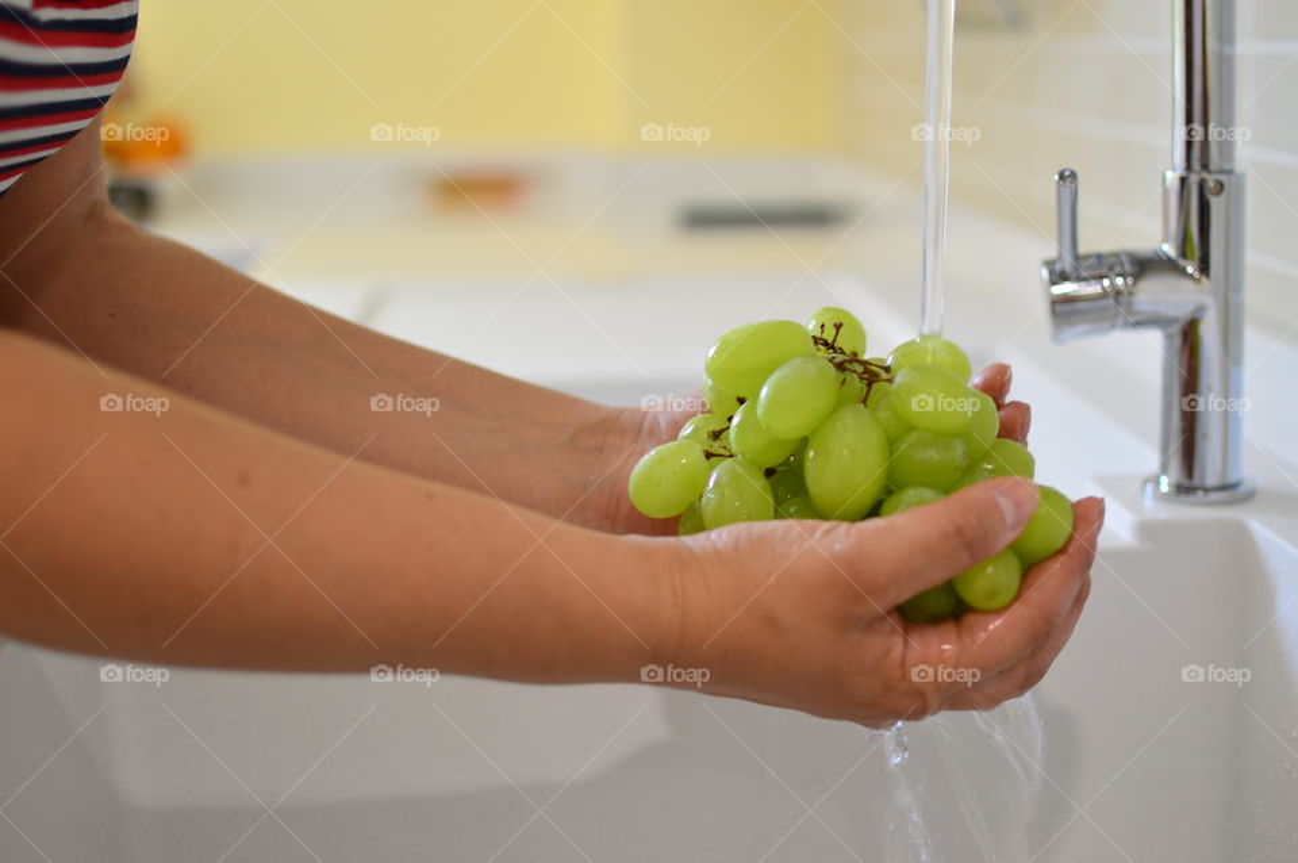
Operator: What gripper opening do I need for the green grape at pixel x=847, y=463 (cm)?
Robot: 3.1 centimeters
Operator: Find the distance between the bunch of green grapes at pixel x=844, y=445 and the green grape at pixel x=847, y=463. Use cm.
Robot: 0.7 centimeters
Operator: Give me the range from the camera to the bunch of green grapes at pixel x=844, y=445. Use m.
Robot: 0.803 meters
